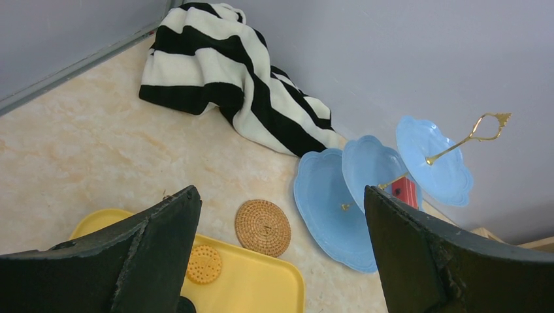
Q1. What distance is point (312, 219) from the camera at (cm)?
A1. 50.7 cm, roughly.

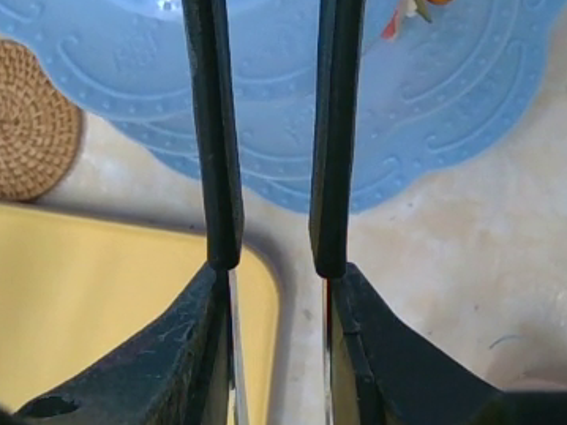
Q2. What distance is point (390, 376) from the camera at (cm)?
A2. 8.4 cm, roughly.

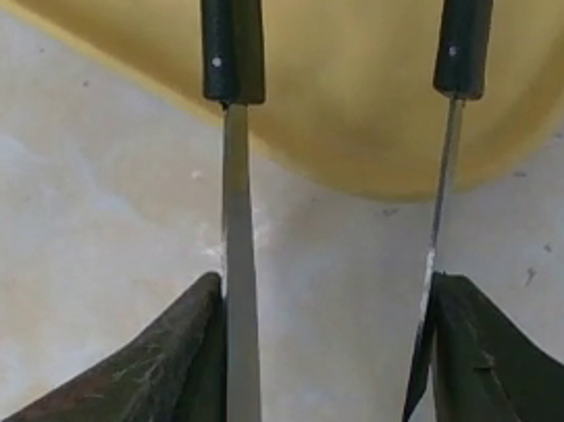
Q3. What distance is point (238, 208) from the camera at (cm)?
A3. 16.2 cm, roughly.

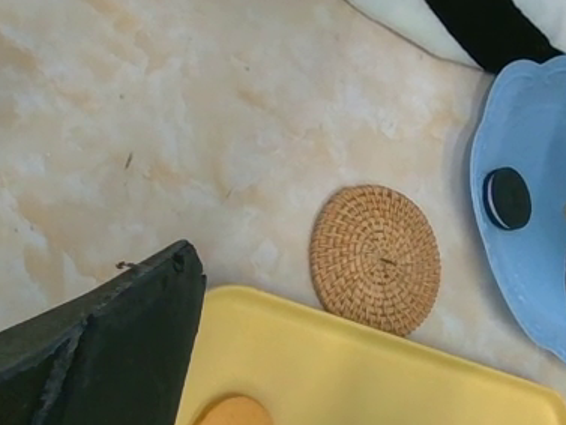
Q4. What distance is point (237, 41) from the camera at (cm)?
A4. 38.6 cm, roughly.

